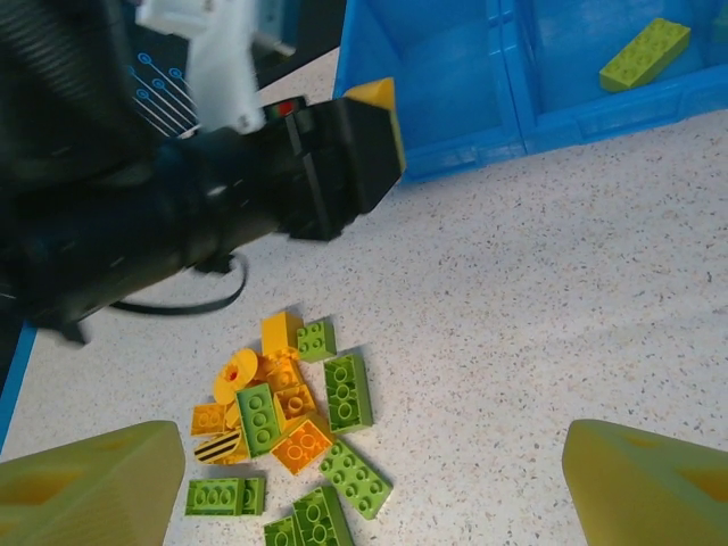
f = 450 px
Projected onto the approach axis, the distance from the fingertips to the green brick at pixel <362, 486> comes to 18.2 cm.
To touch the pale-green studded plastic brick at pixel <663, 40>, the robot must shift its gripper 24.2 cm to the right, 8.7 cm up and 34.4 cm forward.
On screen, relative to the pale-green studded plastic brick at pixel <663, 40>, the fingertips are lower.
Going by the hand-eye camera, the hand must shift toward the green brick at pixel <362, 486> down.
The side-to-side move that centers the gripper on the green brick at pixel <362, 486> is 0.5 cm to the left.
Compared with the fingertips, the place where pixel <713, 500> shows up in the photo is lower.
